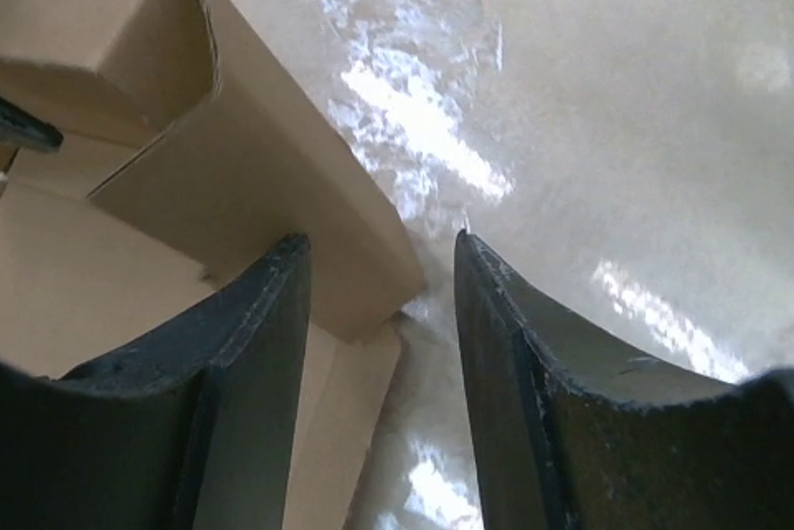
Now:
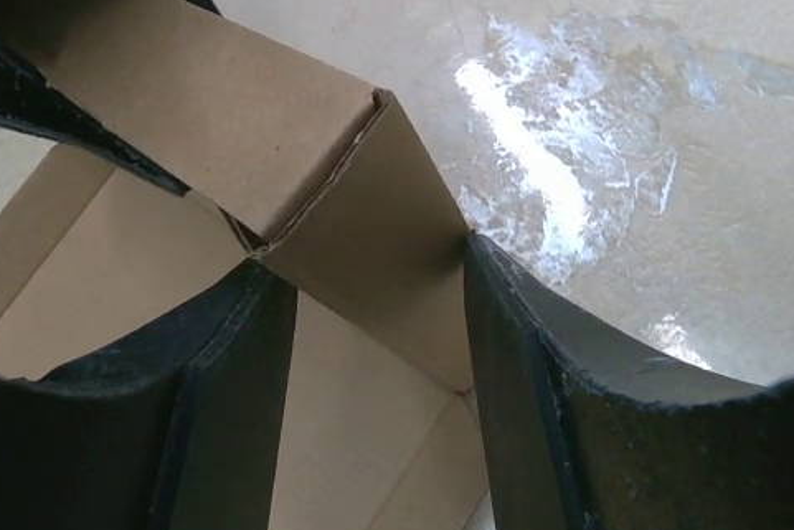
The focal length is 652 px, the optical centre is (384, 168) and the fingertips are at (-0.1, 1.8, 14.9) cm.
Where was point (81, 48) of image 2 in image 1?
out of view
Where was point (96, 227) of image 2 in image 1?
out of view
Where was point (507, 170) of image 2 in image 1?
[365, 75]
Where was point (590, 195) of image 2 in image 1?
[438, 74]
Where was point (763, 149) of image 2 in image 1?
out of view
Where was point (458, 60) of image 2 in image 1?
out of view
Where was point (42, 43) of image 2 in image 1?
out of view
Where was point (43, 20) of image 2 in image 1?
out of view
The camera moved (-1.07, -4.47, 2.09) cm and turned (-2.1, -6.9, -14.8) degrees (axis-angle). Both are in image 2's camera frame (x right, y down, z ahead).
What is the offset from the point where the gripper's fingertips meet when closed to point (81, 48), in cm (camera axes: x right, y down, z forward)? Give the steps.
Same point in image 1: out of view, so can't triangulate
Estimated depth ≈ 13.0 cm
Right of the camera = (x − centre x) × depth ÷ focal length = (81 − 384) × 13.0 ÷ 652 = -6.0 cm
Down from the camera = (y − centre y) × depth ÷ focal length = (48 − 168) × 13.0 ÷ 652 = -2.4 cm
Offset = (right, down, depth) − fingertips = (-6.0, -2.4, 13.0) − (-0.1, 1.8, 14.9) = (-5.9, -4.2, -1.9) cm
Between the fingers? no
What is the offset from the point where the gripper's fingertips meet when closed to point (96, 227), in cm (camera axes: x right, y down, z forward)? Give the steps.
Same point in image 1: out of view, so can't triangulate
Estimated depth ≈ 29.0 cm
Right of the camera = (x − centre x) × depth ÷ focal length = (96 − 384) × 29.0 ÷ 652 = -12.8 cm
Down from the camera = (y − centre y) × depth ÷ focal length = (227 − 168) × 29.0 ÷ 652 = 2.6 cm
Offset = (right, down, depth) − fingertips = (-12.8, 2.6, 29.0) − (-0.1, 1.8, 14.9) = (-12.7, 0.8, 14.1) cm
Between the fingers? no
